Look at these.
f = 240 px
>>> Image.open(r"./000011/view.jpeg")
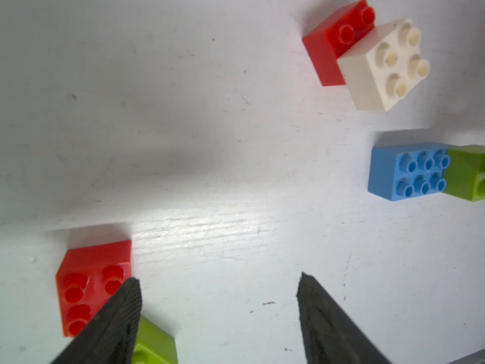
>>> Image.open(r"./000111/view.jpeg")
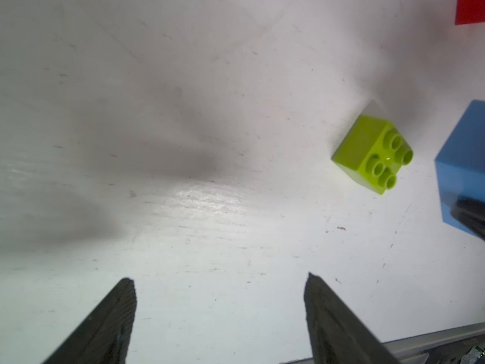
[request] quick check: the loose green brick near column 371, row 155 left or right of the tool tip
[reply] That's right.
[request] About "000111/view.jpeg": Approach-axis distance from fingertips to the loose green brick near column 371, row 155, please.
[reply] 5.8 centimeters along the approach axis.
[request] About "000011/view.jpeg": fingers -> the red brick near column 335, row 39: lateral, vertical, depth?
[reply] Roughly 6.0 centimeters right, 7.9 centimeters up and 7.6 centimeters forward.
